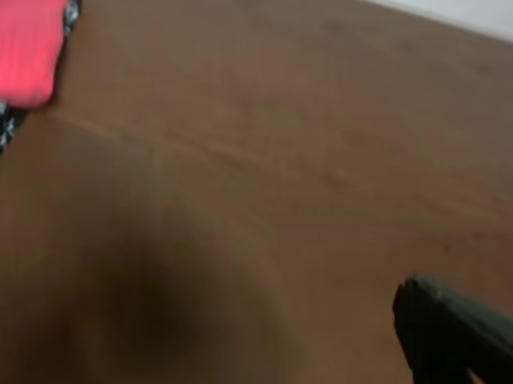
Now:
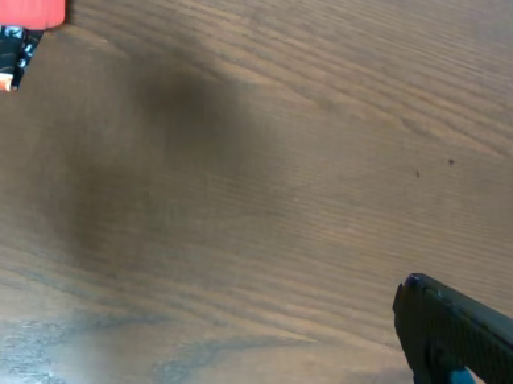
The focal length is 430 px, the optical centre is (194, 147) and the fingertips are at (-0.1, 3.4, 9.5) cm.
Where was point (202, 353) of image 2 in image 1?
out of view
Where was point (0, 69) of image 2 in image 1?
out of view
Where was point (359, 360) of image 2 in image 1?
out of view
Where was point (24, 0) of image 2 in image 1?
[11, 71]
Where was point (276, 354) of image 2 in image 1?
out of view
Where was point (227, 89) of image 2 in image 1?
[224, 166]
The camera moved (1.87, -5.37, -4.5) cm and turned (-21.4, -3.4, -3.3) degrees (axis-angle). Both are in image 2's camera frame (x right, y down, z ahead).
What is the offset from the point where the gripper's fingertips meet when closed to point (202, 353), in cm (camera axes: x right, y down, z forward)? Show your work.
Same point in image 1: out of view, so can't triangulate
Depth by eye ~ 27.9 cm
Right of the camera = (x - centre x) * depth / focal length = (202 - 194) * 27.9 / 430 = 0.5 cm
Down from the camera = (y - centre y) * depth / focal length = (353 - 147) * 27.9 / 430 = 13.4 cm
Offset = (right, down, depth) - fingertips = (0.5, 13.4, 27.9) - (-0.1, 3.4, 9.5) = (0.6, 10.0, 18.4) cm
Between the fingers? no
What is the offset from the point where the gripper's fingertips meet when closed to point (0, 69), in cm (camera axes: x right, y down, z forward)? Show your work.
Same point in image 1: out of view, so can't triangulate
Depth by eye ~ 29.1 cm
Right of the camera = (x - centre x) * depth / focal length = (0 - 194) * 29.1 / 430 = -13.1 cm
Down from the camera = (y - centre y) * depth / focal length = (69 - 147) * 29.1 / 430 = -5.3 cm
Offset = (right, down, depth) - fingertips = (-13.1, -5.3, 29.1) - (-0.1, 3.4, 9.5) = (-13.0, -8.7, 19.6) cm
Between the fingers? no
